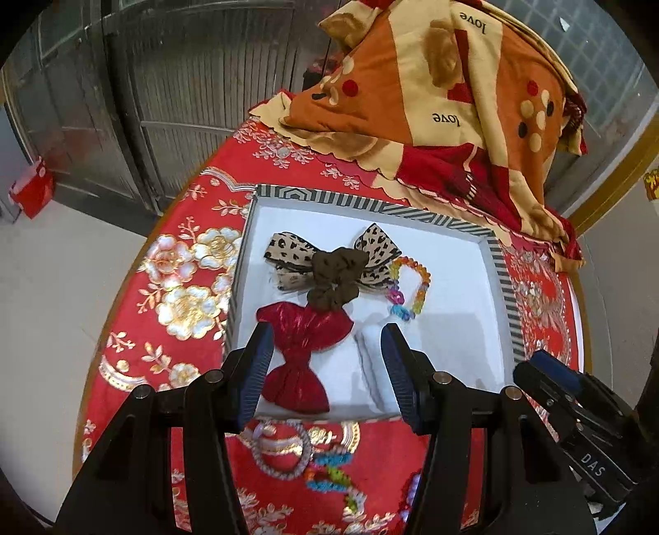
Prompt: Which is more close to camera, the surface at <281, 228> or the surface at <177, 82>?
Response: the surface at <281, 228>

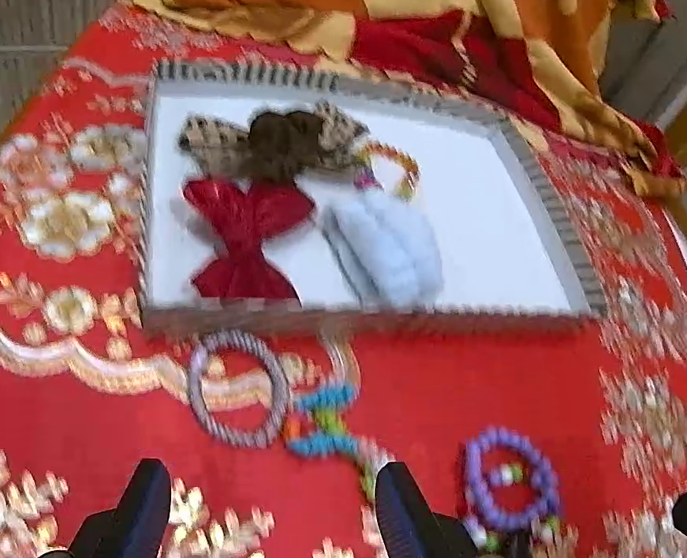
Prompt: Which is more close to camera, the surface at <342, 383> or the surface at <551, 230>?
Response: the surface at <342, 383>

